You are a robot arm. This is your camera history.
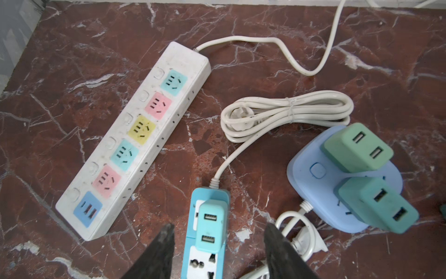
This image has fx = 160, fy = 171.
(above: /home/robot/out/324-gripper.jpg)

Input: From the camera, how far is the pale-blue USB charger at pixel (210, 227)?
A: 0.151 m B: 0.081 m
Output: A: 0.151 m
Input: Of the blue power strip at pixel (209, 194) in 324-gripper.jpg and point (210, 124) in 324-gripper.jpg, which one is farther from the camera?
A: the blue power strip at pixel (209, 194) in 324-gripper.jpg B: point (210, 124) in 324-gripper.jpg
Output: B: point (210, 124) in 324-gripper.jpg
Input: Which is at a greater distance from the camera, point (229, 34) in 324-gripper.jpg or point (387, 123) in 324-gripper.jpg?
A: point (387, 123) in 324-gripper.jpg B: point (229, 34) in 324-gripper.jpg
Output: B: point (229, 34) in 324-gripper.jpg
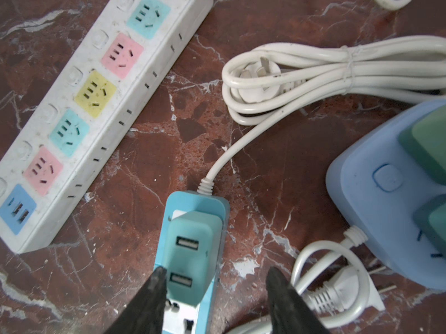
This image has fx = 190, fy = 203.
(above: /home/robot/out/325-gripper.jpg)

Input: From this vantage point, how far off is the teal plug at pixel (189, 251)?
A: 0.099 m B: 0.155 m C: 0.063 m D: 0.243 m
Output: A: 0.099 m
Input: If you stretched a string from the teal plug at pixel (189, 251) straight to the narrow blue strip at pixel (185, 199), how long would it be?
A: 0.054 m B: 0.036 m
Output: A: 0.054 m
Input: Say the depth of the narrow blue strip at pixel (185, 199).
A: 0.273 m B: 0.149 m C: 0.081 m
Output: B: 0.149 m
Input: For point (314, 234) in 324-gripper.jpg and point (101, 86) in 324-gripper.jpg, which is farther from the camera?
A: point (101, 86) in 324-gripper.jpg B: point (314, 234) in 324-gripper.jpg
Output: A: point (101, 86) in 324-gripper.jpg
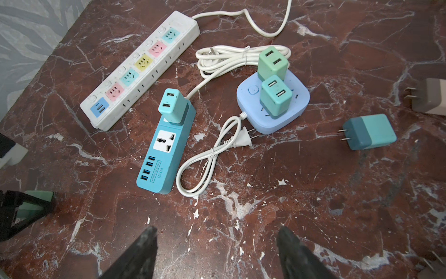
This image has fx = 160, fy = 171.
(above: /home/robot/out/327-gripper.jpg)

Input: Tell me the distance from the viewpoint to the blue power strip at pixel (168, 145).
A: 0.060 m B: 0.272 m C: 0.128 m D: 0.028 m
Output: B: 0.272 m
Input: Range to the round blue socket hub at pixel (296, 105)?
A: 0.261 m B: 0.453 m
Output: A: 0.261 m
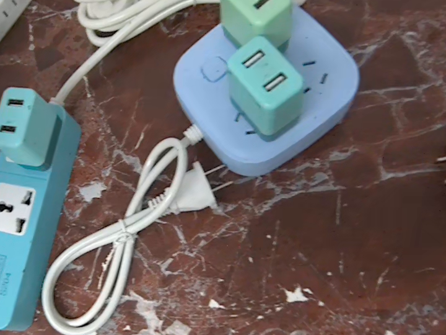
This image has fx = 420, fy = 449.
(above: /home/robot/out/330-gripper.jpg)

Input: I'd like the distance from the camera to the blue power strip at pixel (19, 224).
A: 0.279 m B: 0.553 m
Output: A: 0.279 m
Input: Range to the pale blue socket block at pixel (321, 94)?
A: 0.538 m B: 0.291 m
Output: B: 0.291 m
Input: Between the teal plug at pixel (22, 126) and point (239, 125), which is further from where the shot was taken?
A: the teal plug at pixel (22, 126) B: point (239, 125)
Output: B: point (239, 125)
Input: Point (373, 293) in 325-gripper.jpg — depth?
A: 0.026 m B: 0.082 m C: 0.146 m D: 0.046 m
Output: C: 0.146 m
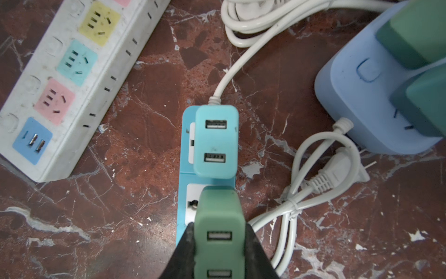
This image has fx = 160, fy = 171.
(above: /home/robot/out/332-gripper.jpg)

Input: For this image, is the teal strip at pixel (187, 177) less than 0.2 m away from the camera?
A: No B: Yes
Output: B: Yes
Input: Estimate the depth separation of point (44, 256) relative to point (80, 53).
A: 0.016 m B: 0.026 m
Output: B: 0.026 m
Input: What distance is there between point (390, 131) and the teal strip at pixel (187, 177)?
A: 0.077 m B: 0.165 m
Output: B: 0.165 m
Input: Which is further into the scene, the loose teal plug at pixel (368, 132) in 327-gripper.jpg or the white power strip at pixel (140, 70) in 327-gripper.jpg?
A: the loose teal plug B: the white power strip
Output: B: the white power strip
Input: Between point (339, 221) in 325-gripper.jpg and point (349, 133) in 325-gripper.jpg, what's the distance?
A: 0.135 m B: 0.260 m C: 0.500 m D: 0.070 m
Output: D: 0.070 m
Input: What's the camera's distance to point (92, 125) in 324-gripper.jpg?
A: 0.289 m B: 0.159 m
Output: A: 0.289 m
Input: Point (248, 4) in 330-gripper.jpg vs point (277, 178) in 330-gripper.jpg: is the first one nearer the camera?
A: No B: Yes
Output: B: Yes
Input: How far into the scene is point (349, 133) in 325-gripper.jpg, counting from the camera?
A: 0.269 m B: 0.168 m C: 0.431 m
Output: B: 0.168 m
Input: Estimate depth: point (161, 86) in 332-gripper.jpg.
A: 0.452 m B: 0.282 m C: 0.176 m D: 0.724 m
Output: C: 0.176 m
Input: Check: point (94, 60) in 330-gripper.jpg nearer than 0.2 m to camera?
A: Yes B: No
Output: B: No
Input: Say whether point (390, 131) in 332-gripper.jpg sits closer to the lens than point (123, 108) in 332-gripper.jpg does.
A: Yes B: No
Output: A: Yes
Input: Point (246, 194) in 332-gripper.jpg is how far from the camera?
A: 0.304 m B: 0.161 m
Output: B: 0.161 m
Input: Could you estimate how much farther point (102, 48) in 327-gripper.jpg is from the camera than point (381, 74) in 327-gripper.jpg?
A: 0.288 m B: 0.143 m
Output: B: 0.143 m
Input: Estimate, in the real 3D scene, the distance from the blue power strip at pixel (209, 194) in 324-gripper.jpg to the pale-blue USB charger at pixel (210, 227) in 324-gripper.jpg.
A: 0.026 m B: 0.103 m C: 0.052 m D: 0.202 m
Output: C: 0.052 m
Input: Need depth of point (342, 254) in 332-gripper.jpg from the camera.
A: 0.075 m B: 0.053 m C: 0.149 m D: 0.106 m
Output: C: 0.149 m
